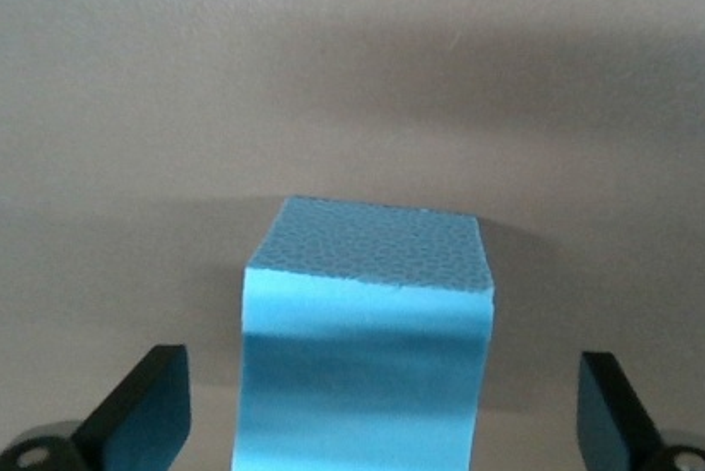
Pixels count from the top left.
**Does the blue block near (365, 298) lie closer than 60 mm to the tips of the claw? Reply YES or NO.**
YES.

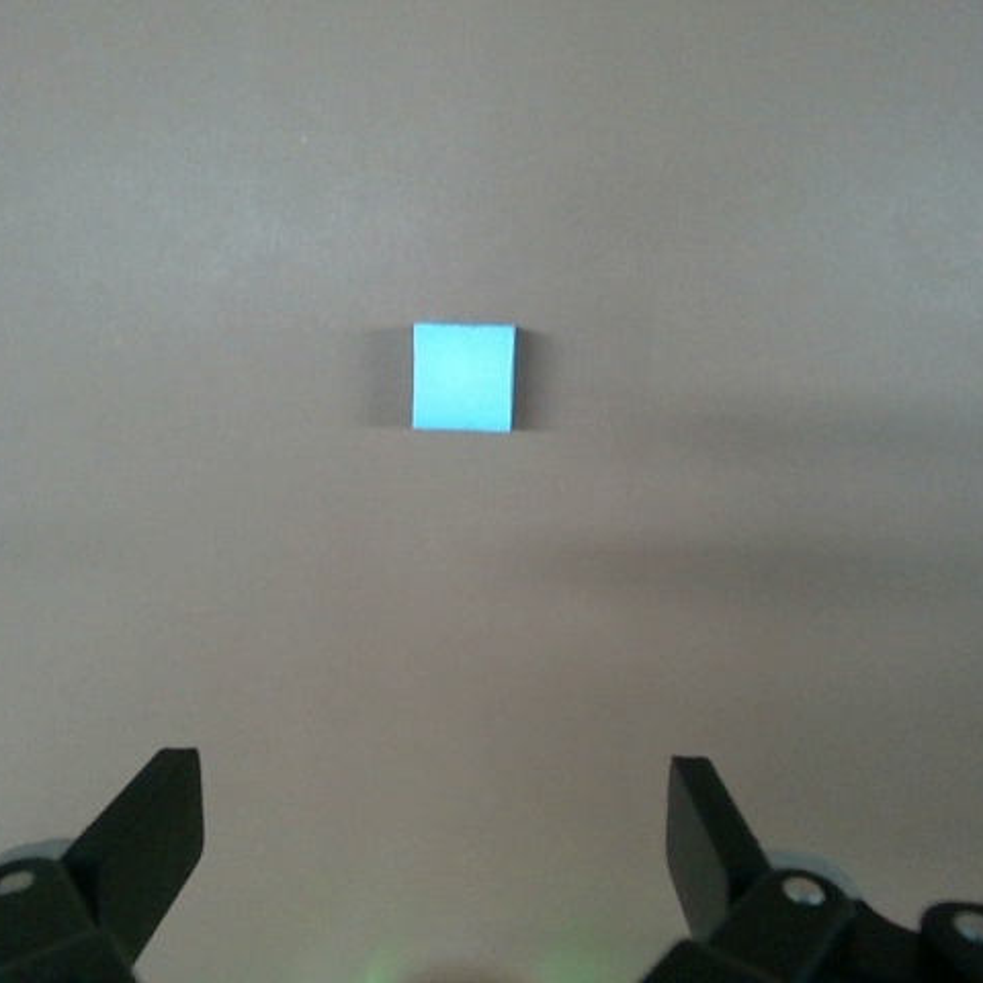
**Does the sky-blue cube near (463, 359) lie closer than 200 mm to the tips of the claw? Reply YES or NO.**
NO.

